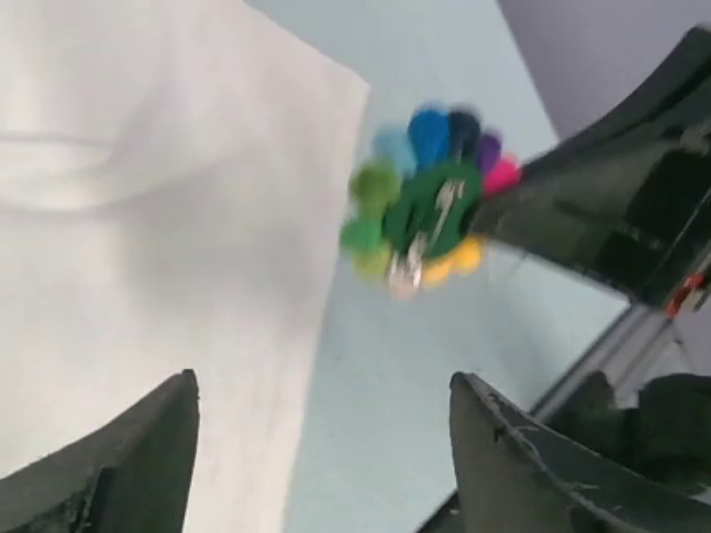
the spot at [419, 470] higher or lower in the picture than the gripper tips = lower
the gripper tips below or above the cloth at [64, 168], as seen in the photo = below
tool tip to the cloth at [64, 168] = 27.2 centimetres
